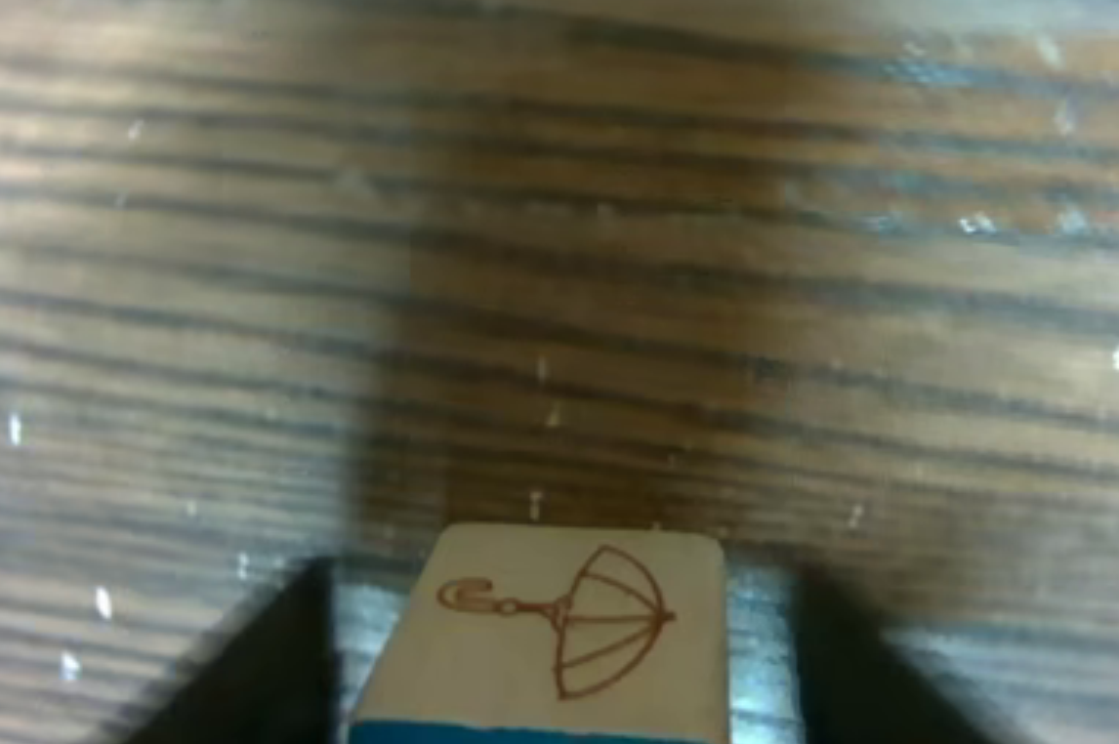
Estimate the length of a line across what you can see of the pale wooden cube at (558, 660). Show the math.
Physical span ≈ 2.9 cm
Endpoints: (379, 660), (725, 660)
Span in pixels = 725 - 379 = 346 px
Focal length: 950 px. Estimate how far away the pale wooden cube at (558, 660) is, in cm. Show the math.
Depth = focal length * physical span / span in pixels = 950 * 2.9 / 346 = 8.0 cm
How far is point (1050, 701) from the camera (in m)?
0.100
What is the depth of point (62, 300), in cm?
10.1
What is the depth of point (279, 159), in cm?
9.5
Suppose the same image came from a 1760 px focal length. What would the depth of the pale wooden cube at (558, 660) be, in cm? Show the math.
Depth = focal length * physical span / span in pixels = 1760 * 2.9 / 346 = 14.8 cm
